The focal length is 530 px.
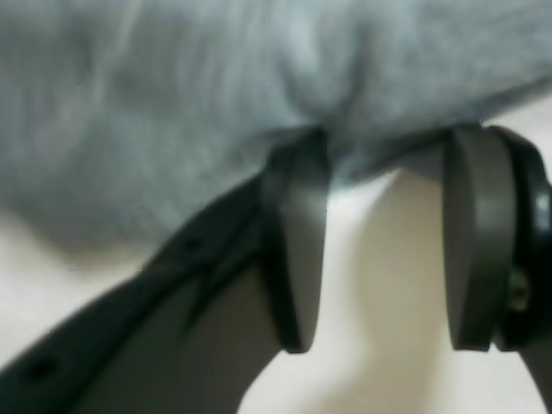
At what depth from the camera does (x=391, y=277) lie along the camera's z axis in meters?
0.13

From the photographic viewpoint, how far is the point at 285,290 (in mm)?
94

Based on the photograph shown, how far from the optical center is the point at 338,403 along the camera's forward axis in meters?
0.15

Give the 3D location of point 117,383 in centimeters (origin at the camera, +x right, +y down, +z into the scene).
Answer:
(-1.7, 2.0, 6.6)

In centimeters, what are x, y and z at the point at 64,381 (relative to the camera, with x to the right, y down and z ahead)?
(-2.2, 1.9, 6.4)

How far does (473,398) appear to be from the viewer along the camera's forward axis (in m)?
0.14

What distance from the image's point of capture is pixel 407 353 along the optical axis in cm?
13.6

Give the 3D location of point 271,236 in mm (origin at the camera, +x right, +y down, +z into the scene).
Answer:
(0, 5, 90)

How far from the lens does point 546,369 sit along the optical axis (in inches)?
3.19

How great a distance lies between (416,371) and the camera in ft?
0.45

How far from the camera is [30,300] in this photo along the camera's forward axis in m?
0.17

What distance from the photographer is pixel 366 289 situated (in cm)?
13.5
